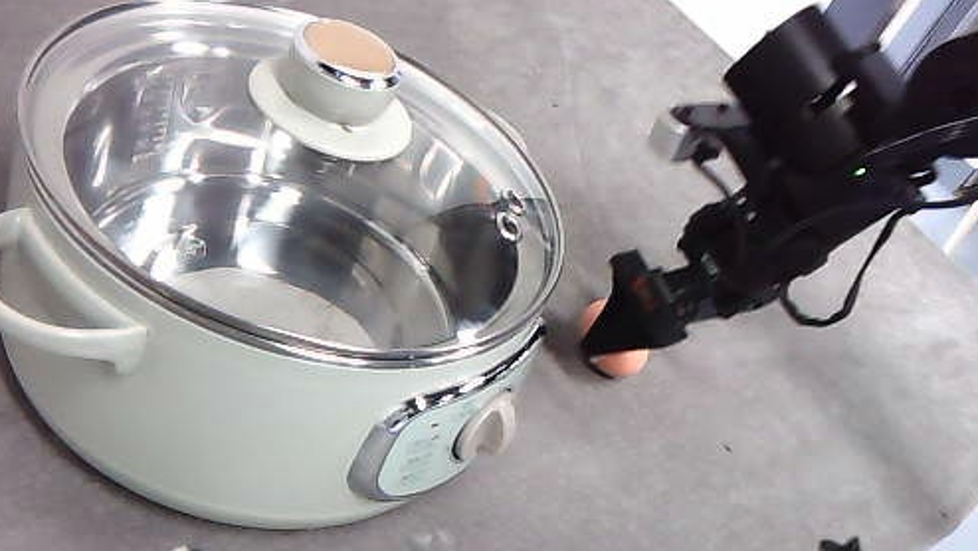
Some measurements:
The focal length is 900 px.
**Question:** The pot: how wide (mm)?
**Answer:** Around 224 millimetres

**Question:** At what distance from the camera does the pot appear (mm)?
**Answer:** Around 521 millimetres

